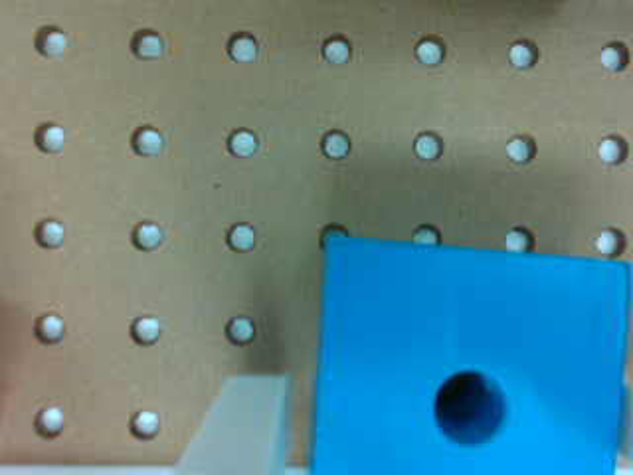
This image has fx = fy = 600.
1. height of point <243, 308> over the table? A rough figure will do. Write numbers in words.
zero millimetres
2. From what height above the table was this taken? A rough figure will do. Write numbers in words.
one hundred sixty-five millimetres
